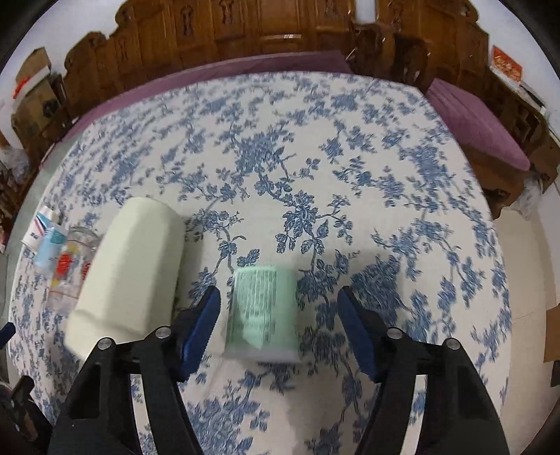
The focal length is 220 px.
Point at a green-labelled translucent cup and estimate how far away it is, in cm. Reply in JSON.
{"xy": [262, 311], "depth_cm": 12.0}
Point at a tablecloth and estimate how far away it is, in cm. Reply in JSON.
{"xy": [315, 158], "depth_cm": 24.0}
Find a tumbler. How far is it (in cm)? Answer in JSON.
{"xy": [133, 269], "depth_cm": 12.1}
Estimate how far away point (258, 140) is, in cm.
26.4
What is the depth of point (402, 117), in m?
0.278
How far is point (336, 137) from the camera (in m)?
0.256
